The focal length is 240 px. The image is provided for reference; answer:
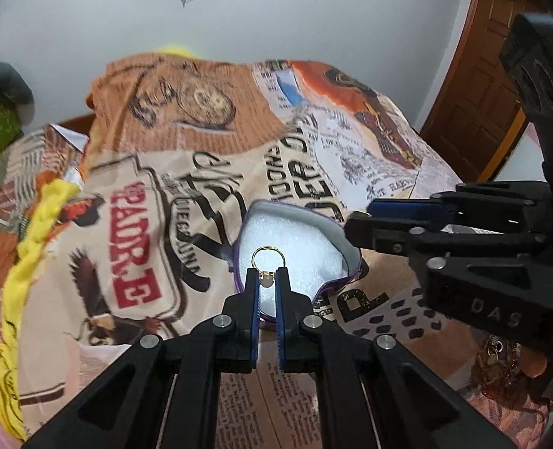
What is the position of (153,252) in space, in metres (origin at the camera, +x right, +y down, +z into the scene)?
(-0.098, 0.023, 0.169)

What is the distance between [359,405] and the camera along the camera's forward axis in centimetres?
4.4

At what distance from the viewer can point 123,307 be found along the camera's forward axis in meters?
0.138

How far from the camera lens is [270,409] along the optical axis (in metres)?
0.119

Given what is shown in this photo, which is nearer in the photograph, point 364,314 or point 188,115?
point 364,314

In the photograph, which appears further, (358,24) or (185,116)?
(358,24)

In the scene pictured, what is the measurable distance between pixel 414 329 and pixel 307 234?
0.380 feet

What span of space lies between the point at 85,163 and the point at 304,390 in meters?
0.509

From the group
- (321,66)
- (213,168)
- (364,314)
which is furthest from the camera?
(321,66)

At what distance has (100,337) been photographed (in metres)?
0.121

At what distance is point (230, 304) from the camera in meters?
0.094

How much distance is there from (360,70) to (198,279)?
1.662m

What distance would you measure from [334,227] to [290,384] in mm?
129

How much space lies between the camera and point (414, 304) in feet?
0.496

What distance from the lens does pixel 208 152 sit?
0.358 metres

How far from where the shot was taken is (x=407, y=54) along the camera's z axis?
120.5cm

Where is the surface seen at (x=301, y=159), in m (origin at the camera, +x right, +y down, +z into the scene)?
(0.031, -0.079, 0.283)
